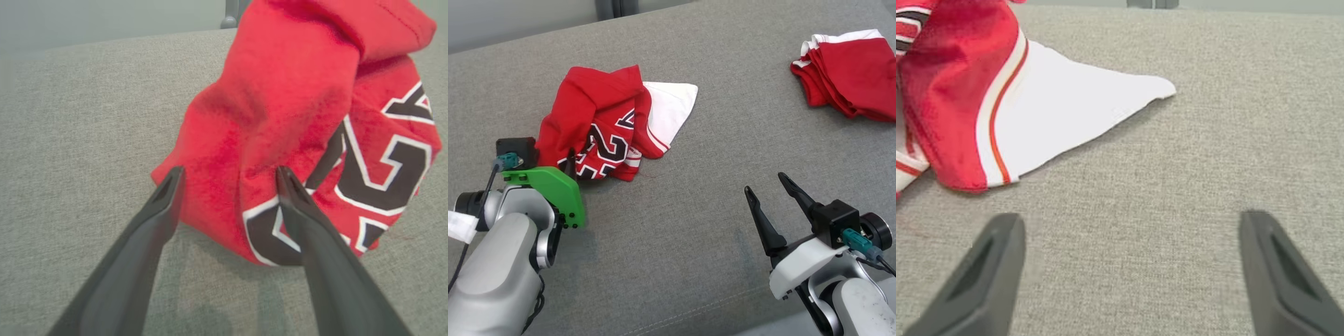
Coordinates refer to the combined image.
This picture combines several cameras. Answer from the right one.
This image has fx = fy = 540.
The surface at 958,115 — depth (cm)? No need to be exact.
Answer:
Close to 28 centimetres.
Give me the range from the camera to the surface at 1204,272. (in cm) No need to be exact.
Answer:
The depth is 24 centimetres.
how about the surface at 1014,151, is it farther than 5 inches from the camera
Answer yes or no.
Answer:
Yes.
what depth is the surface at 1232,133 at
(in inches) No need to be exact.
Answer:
Close to 12 inches.
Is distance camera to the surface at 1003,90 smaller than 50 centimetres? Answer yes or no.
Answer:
Yes.
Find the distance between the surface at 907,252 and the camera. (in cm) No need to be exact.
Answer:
25 centimetres or so.
